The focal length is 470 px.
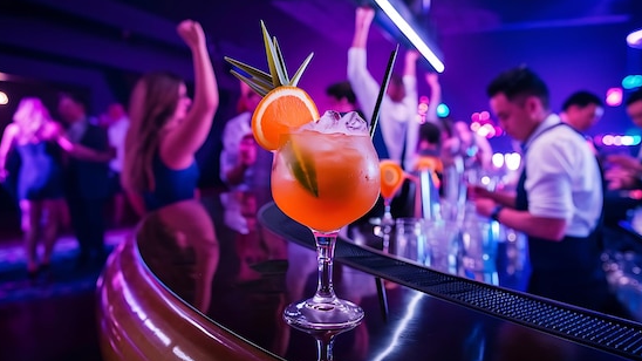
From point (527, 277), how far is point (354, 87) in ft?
9.73

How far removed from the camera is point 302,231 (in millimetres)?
1470

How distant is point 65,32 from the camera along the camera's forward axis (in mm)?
5487

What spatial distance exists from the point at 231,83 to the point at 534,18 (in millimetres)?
4918

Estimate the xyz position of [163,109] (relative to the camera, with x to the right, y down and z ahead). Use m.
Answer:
(-1.49, -0.67, 4.49)

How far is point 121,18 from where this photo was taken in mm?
5843

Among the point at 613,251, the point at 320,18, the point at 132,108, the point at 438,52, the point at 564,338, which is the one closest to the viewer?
the point at 564,338

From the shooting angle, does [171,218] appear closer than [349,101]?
Yes

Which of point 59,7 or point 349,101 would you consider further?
point 59,7

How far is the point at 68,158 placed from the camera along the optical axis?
5517 mm

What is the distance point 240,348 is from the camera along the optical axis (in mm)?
607

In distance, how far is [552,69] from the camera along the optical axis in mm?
7769

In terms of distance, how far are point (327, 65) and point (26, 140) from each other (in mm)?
3953

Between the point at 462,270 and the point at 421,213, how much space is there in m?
0.51

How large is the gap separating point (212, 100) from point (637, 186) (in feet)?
11.3

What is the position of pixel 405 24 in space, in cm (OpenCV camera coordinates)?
(61, -112, 337)

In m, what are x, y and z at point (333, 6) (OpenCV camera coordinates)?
(0.17, -2.45, 6.63)

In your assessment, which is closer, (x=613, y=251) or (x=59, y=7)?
(x=613, y=251)

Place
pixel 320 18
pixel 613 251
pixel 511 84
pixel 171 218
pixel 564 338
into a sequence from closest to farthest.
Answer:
1. pixel 564 338
2. pixel 171 218
3. pixel 511 84
4. pixel 613 251
5. pixel 320 18

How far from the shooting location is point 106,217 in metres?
6.36

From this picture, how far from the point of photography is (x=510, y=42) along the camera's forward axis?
7.93m

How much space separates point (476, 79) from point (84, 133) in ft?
20.6

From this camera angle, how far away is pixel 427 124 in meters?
4.17
